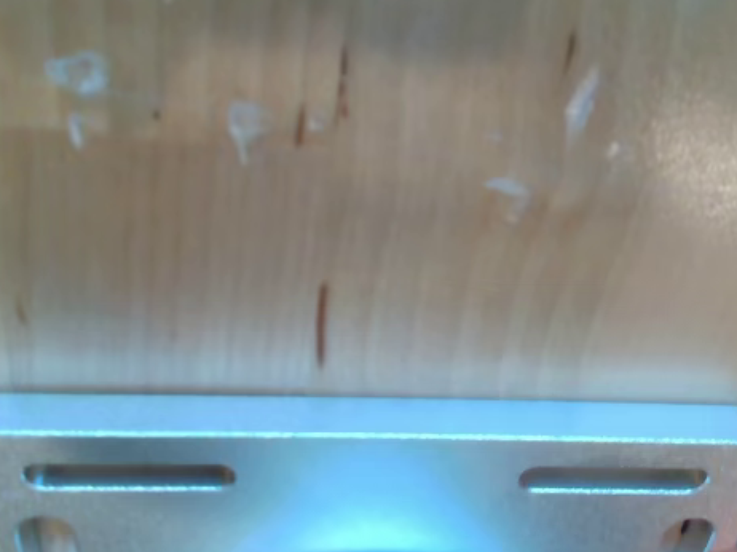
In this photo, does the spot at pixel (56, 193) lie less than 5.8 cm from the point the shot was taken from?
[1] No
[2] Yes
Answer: 1
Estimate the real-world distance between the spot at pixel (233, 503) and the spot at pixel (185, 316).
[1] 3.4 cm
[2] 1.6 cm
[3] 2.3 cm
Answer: 1
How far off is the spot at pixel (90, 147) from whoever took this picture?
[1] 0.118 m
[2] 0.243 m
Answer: 1
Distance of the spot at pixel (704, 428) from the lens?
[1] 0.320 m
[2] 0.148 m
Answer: 2
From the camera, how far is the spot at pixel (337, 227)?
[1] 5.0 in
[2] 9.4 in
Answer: 1
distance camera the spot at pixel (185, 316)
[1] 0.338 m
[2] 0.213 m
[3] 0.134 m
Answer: 3
